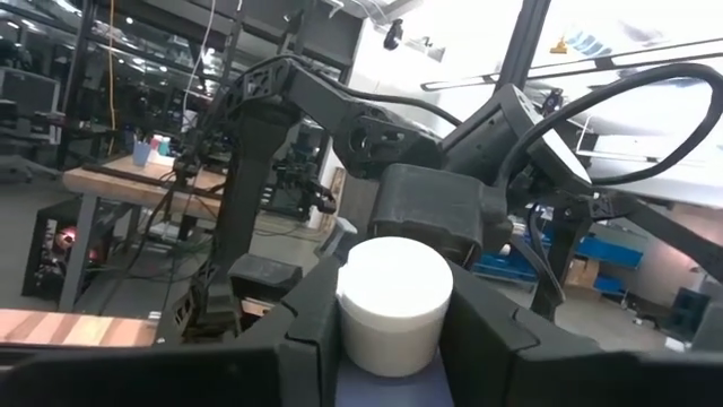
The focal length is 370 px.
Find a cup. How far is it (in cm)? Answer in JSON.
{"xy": [395, 275], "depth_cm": 8.9}
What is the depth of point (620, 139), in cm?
429.0
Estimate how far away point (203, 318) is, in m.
0.476
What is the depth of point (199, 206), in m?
1.587
